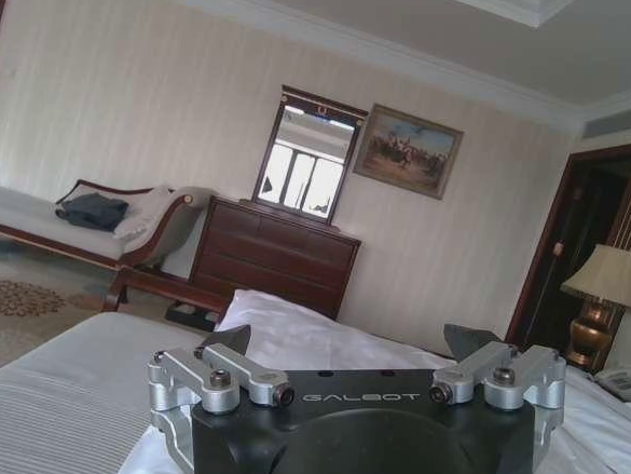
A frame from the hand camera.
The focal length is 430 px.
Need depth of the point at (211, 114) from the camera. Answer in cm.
Around 353.2 centimetres.

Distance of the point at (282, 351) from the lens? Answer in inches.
48.9 inches, roughly.

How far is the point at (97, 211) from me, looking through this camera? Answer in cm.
The point at (97, 211) sits about 302.4 centimetres away.

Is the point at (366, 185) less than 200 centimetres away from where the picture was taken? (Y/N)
N

